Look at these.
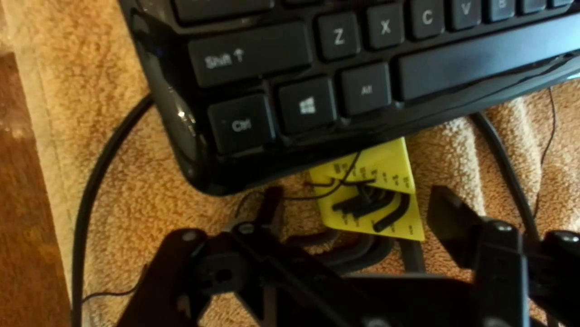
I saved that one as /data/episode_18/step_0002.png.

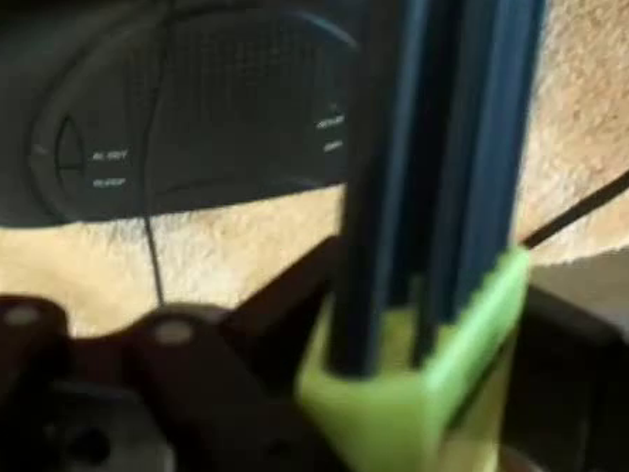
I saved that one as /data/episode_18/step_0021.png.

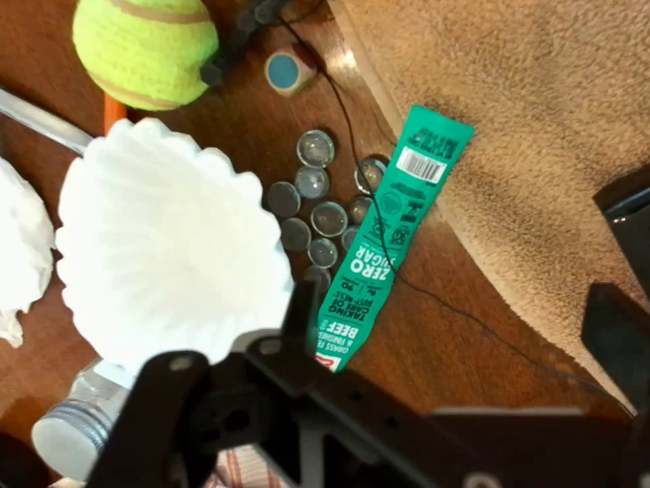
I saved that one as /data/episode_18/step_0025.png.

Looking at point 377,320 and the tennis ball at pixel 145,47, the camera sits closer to the tennis ball at pixel 145,47.
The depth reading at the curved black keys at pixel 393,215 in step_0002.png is 15.7 cm.
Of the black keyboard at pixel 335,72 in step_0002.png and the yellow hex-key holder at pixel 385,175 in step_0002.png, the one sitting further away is the yellow hex-key holder.
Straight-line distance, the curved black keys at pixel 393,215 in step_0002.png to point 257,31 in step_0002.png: 10.2 cm.
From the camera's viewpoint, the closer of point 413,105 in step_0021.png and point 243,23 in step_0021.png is point 413,105 in step_0021.png.
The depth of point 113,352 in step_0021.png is 12.6 cm.
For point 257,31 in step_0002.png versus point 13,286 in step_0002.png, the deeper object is point 13,286 in step_0002.png.
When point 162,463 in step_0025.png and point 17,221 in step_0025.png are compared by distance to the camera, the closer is point 162,463 in step_0025.png.
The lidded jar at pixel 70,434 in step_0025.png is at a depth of 25.6 cm.
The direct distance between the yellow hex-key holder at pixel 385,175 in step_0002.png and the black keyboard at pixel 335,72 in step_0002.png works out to 5.6 cm.
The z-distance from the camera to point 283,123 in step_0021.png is 26.1 cm.
